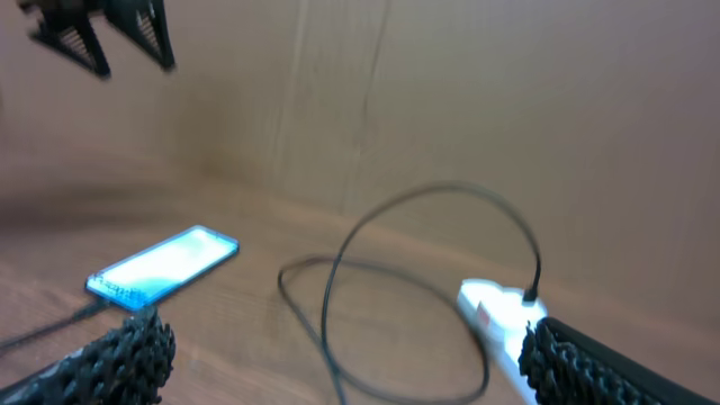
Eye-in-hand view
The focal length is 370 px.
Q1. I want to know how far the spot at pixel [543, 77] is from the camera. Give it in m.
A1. 0.531 m

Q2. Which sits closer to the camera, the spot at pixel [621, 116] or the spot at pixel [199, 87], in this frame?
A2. The spot at pixel [621, 116]

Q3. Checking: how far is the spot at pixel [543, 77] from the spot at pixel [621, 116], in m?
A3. 0.122 m

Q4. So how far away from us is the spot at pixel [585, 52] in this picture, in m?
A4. 0.509 m

